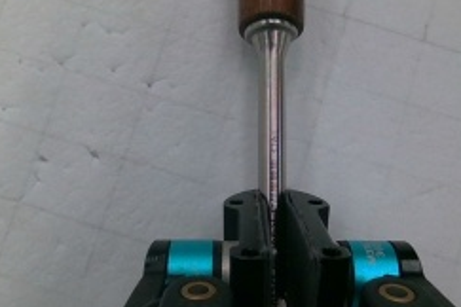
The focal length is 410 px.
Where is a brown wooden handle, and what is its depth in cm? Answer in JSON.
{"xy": [279, 0], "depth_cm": 8.9}
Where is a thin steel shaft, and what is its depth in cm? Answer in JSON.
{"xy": [272, 33], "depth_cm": 9.3}
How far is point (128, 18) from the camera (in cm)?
11.7
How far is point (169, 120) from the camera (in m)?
0.12
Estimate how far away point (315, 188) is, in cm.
11.4
